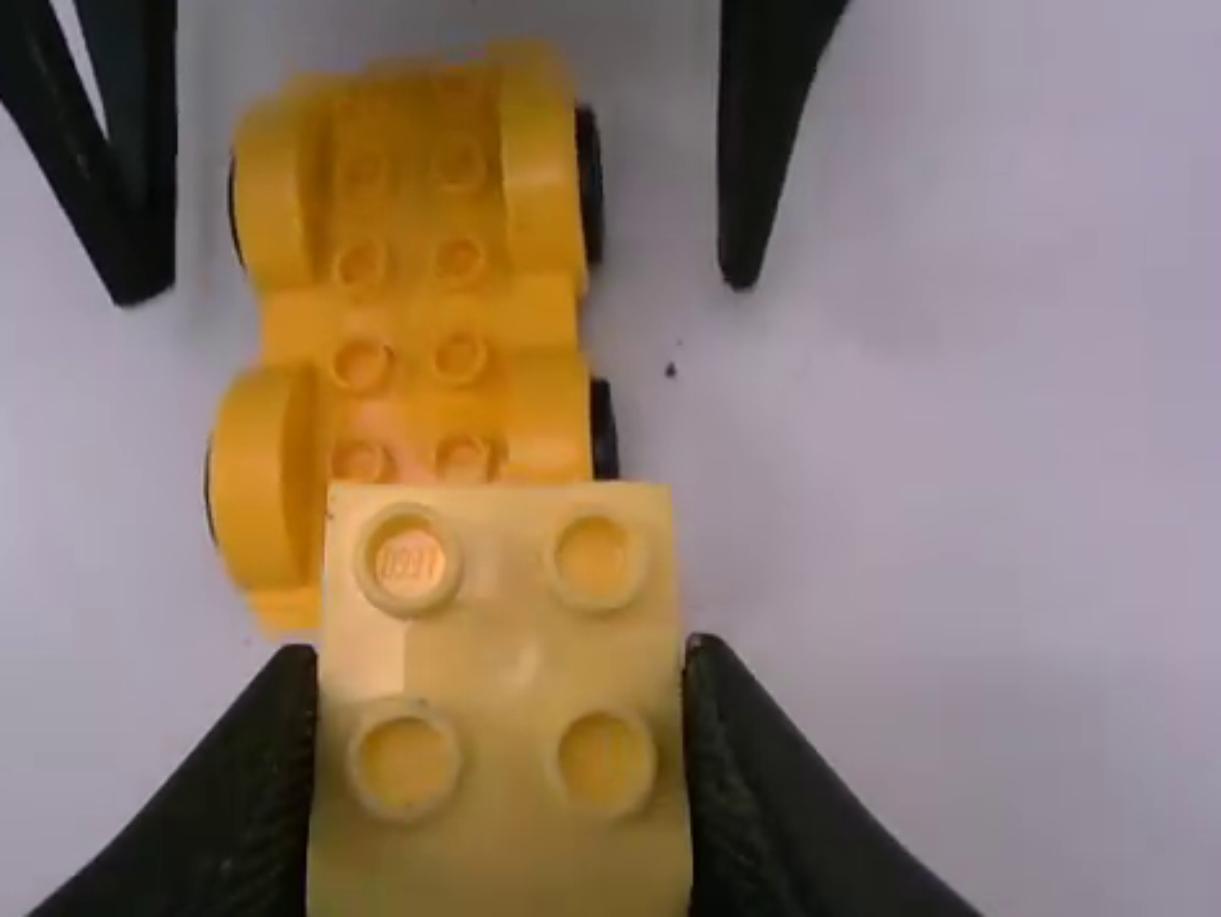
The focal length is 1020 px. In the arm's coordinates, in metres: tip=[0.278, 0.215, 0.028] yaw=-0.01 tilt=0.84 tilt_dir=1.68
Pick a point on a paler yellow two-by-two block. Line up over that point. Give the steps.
Paler yellow two-by-two block: at (501, 719)
Spot straight below the gripper: (497, 701)
Offset right in the picture ≈ 0.002 m
Offset up in the picture ≈ -0.002 m
Picture right, in the arm's axes = (cos(yaw), sin(yaw)) = (cos(-0.01), sin(-0.01)) = (1.000, -0.010)
Picture up, in the arm's axes = (-sin(yaw), cos(yaw)) = (0.010, 1.000)
Move = offset right × picture right + offset up × picture up = 0.002 × (1.000, -0.010) + (-0.002) × (0.010, 1.000) = (0.002, -0.002) m
New position = tip + move = (0.278, 0.215) + (0.002, -0.002) = (0.280, 0.213) m
Distance to move = √(0.002² + (-0.002)²) = 0.003 m
Already lined up (within 0.02 m)? 0.003 < 0.02, so yes
